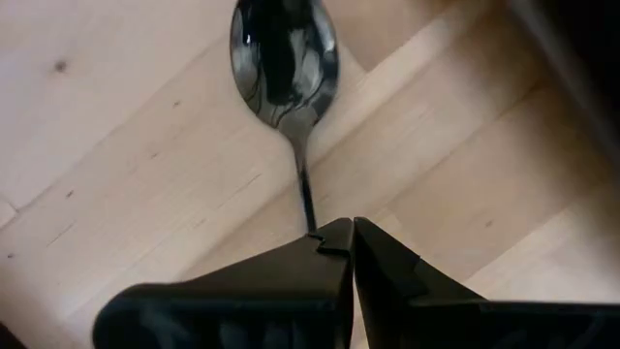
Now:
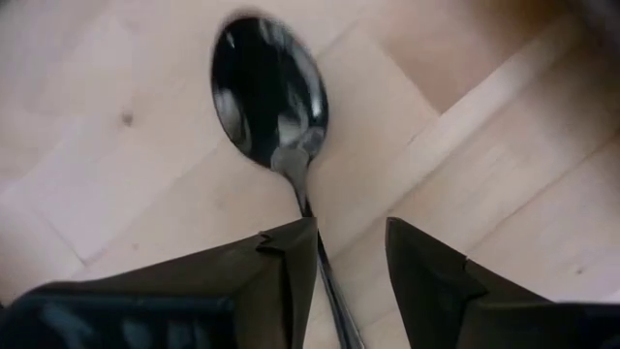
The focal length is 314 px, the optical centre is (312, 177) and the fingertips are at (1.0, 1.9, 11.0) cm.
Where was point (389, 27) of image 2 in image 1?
out of view
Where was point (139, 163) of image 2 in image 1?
[74, 111]
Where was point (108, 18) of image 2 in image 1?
out of view
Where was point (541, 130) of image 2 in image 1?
[457, 90]
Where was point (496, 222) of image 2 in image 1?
[418, 175]
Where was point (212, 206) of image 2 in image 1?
[147, 155]
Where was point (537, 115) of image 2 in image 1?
[453, 77]
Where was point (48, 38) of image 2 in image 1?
out of view
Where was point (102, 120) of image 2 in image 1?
[30, 69]
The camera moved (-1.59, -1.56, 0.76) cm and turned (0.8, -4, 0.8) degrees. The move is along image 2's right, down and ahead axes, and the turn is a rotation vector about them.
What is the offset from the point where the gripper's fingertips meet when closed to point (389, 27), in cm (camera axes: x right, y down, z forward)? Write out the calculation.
Match in image 1: out of view, so can't triangulate
Estimated depth ≈ 10.2 cm
Right of the camera = (x − centre x) × depth / focal length = (389 − 312) × 10.2 / 314 = 2.5 cm
Down from the camera = (y − centre y) × depth / focal length = (27 − 177) × 10.2 / 314 = -4.9 cm
From the fingertips = (right, down, depth) − fingertips = (2.5, -4.9, 10.2) − (1.0, 1.9, 11.0) = (1.5, -6.8, -0.8) cm
Is that point where the fingertips would close? no
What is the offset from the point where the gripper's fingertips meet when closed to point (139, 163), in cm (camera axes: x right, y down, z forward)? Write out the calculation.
Match in image 1: (74, 111)
Lens distortion: small
With the camera's turn undone = (74, 111) rotated by (-0.8, 4, -0.8) degrees = (107, 122)
Shift in y = 122 − 163 = -41 px
Pixels from centre = 122 − 177 = -55 px
Depth = (focal length × move down − pixels from centre × move ahead) / shift = (314 × (-1.56) − (-55) × 0.76) / (-41) = (-489.84 − (-41.8)) / (-41) = -448.04 / (-41) = 10.9 cm
Right of the camera = (x − centre x) × depth / focal length = (139 − 312) × 10.9 / 314 = -6.0 cm
Down from the camera = (y − centre y) × depth / focal length = (163 − 177) × 10.9 / 314 = -0.5 cm
From the fingertips = (right, down, depth) − fingertips = (-6.0, -0.5, 10.9) − (1.0, 1.9, 11.0) = (-7.0, -2.4, -0.1) cm
Is that point where the fingertips would close? no
